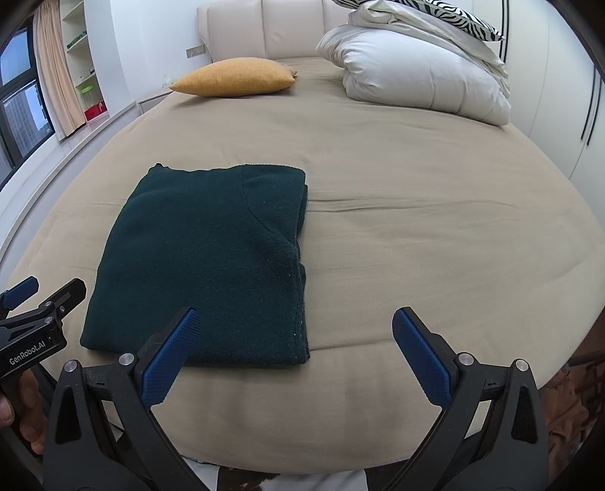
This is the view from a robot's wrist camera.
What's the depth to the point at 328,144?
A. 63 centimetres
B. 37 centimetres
B. 37 centimetres
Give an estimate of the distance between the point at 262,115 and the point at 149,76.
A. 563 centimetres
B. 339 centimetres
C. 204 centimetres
C. 204 centimetres
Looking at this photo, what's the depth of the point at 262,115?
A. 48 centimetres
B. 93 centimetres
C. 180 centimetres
A. 48 centimetres
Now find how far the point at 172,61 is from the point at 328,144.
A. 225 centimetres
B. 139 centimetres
A. 225 centimetres
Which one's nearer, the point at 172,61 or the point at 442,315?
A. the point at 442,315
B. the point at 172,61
A. the point at 442,315
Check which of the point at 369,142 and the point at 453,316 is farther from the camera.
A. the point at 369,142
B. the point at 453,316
A. the point at 369,142
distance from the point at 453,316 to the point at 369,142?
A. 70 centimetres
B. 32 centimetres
B. 32 centimetres
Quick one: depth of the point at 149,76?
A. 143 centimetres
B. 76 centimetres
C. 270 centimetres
A. 143 centimetres
